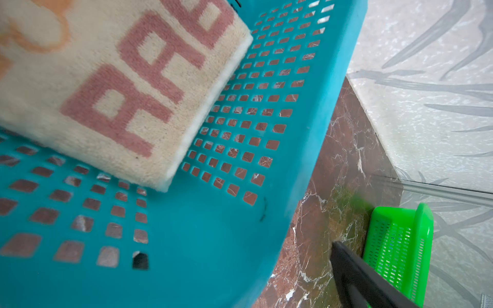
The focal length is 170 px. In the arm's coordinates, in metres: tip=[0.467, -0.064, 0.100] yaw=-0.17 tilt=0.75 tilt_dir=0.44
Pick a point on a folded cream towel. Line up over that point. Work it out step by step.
Folded cream towel: pixel (120, 88)
Where the gripper would land: (244, 253)
Gap right in the picture ≈ -0.049 m
Gap up in the picture ≈ 0.085 m
Picture right, in the arm's axes = (cos(yaw), sin(yaw)) = (cos(-0.17), sin(-0.17)) = (0.986, -0.169)
Picture up, in the arm's axes = (-sin(yaw), cos(yaw)) = (0.169, 0.986)
Move = gap right * picture right + gap up * picture up = -0.049 * (0.986, -0.169) + 0.085 * (0.169, 0.986) = (-0.034, 0.092) m
Goal = tip + move = (0.467, -0.064) + (-0.034, 0.092) = (0.433, 0.028) m
Length of the move = sqrt((-0.034)^2 + 0.092^2) = 0.098 m
Lined up before moving (within 0.02 m)? 0.098 >= 0.02, so no
